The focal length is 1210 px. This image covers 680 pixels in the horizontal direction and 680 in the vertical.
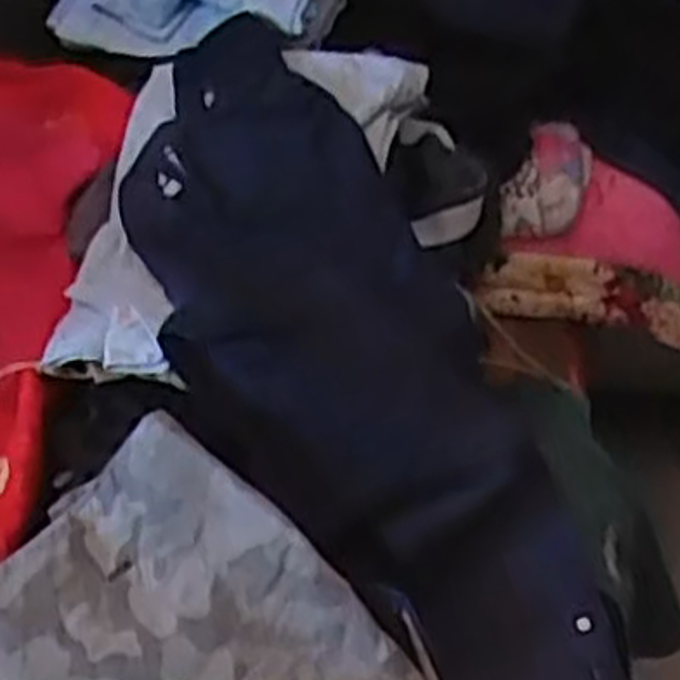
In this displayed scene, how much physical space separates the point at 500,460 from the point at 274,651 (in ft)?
0.706

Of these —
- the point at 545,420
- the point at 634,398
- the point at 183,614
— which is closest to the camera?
the point at 183,614

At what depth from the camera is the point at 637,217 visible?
3.743ft

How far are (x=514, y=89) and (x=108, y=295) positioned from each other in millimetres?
431

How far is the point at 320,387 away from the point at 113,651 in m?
0.240

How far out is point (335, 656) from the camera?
0.757 metres

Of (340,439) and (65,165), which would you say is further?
(65,165)

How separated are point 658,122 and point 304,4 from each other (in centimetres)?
35.7

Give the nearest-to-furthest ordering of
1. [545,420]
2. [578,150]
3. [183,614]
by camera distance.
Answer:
[183,614] → [545,420] → [578,150]

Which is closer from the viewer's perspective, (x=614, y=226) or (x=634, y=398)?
(x=614, y=226)

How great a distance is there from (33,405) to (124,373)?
10.1 cm

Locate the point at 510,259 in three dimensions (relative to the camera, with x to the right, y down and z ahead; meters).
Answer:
(0.150, -0.071, 1.095)

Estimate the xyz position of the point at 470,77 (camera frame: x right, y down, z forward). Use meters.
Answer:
(0.114, -0.231, 1.087)

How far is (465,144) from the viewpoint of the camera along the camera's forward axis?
1093 mm

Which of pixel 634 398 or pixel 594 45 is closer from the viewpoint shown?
pixel 594 45

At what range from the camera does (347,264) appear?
0.997 meters

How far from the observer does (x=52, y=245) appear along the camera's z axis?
1.105 metres

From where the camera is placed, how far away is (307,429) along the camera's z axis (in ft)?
2.788

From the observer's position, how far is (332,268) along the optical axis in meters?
0.990

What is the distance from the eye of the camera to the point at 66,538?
802 millimetres

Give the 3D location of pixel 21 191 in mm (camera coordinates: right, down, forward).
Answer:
(-285, -133, 1062)

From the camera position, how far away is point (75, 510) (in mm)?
825

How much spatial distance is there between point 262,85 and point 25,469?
1.230ft
